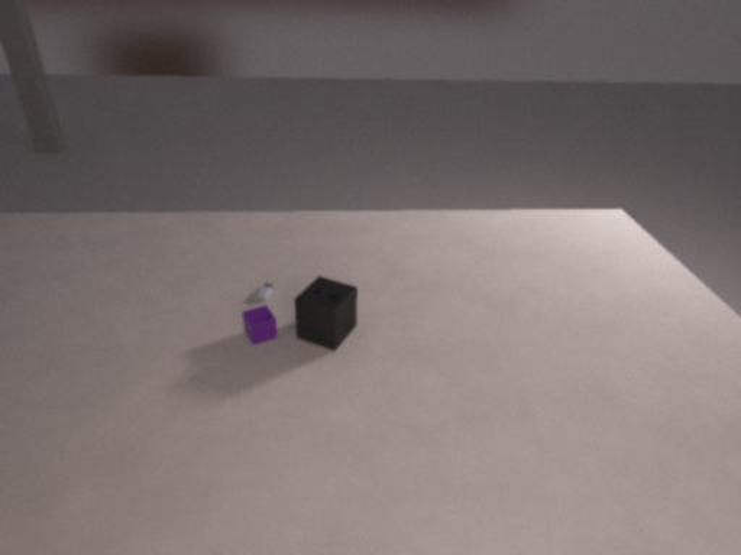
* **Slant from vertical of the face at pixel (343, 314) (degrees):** 1°
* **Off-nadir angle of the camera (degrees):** 58°
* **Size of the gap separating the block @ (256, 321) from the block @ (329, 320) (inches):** 1 inch
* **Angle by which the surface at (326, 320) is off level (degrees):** 90°
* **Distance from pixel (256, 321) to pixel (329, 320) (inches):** 4 inches
